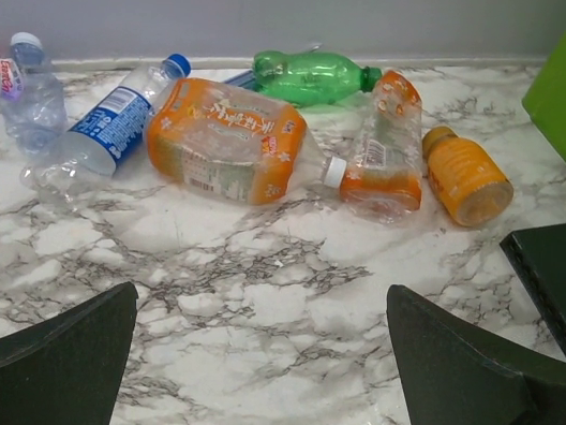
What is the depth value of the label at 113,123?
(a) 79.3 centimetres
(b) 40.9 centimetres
(b)
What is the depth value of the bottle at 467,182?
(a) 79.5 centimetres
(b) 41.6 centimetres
(b)
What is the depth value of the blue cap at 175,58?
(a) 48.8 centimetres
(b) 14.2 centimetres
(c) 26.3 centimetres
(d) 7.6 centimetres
(a)
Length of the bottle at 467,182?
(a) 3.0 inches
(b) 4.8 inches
(b)
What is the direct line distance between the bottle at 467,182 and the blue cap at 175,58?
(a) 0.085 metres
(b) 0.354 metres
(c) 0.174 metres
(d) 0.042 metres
(b)
